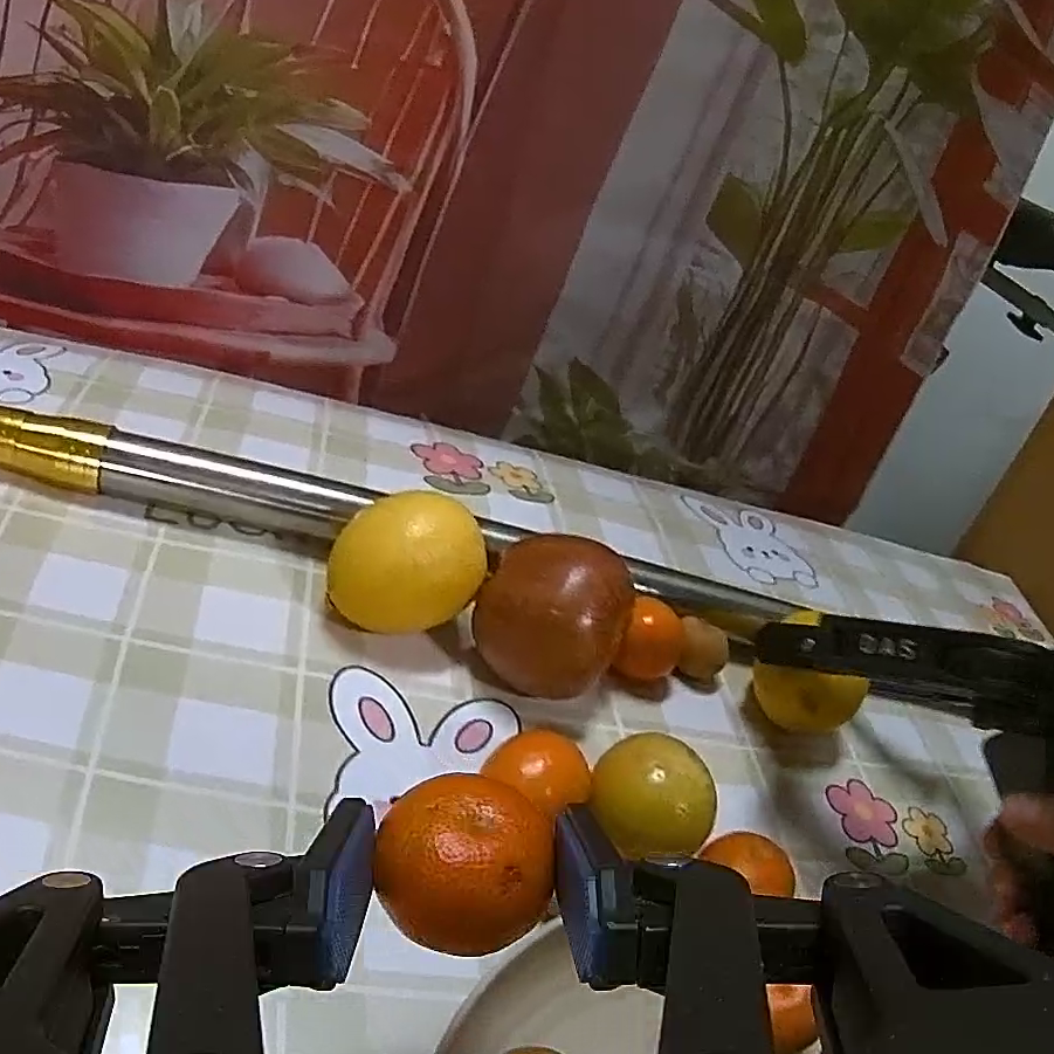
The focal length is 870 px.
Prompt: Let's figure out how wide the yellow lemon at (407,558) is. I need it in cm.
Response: 5.9 centimeters

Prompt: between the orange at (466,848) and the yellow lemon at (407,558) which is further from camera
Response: The yellow lemon

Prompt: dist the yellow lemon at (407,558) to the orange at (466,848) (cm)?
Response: 19.5 centimeters

